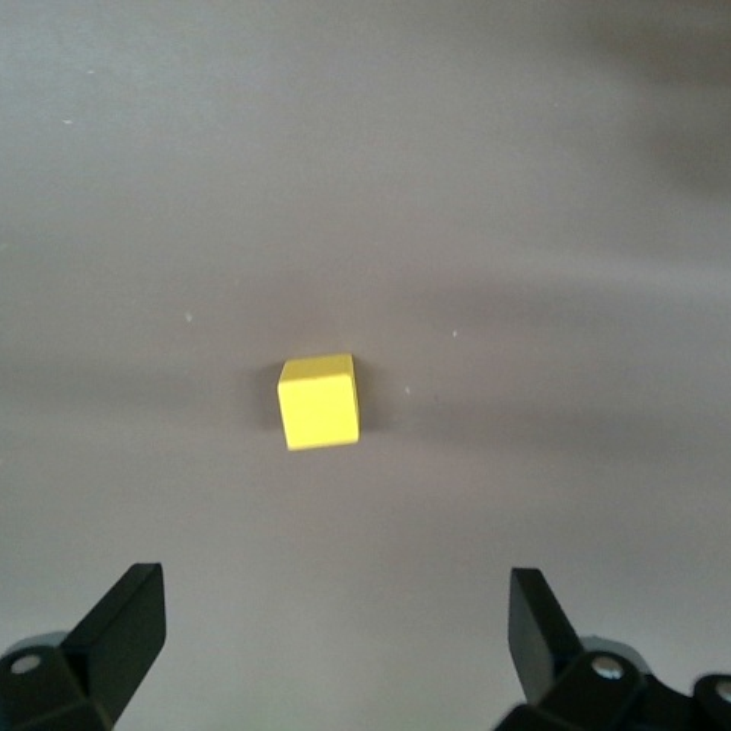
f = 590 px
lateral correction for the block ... Left 3 centimetres.
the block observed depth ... 39 centimetres.
